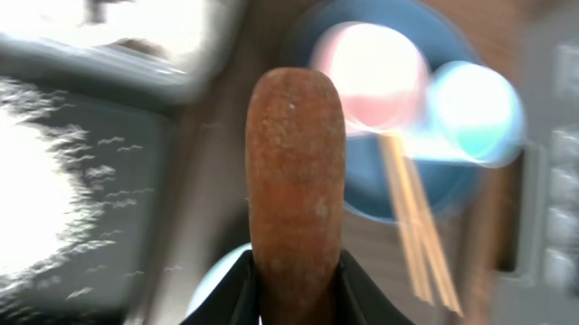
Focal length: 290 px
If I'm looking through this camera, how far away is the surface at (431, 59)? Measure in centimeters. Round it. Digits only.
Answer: 29
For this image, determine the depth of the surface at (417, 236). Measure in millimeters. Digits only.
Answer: 236
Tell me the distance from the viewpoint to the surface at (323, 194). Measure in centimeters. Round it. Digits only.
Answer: 8
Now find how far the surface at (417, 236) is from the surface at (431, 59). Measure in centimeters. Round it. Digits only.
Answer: 18
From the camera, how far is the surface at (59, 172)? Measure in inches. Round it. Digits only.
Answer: 9
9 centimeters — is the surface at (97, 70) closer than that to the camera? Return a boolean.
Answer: false
